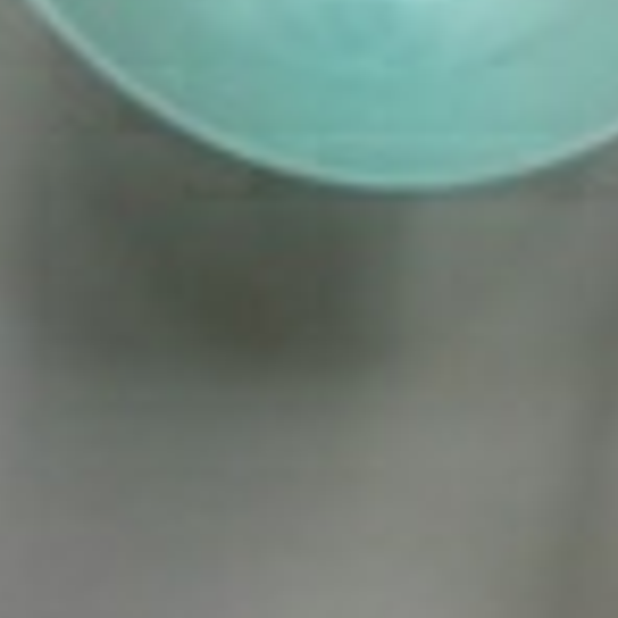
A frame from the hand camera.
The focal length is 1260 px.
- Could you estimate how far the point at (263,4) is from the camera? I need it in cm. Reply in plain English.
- 21.6 centimeters or so.
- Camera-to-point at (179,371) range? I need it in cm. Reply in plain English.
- 23.5 centimeters from the camera.
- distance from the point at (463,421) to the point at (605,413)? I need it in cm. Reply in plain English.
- roughly 2.8 centimeters
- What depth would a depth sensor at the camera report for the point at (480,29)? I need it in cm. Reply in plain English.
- Roughly 21.6 centimeters from the viewpoint.
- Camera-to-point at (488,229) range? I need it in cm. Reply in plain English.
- I'd say 23.3 centimeters.
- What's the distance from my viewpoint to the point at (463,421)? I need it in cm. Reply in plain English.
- 24.1 centimeters or so.
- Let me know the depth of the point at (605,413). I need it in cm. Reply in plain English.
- About 24.3 centimeters from the camera.
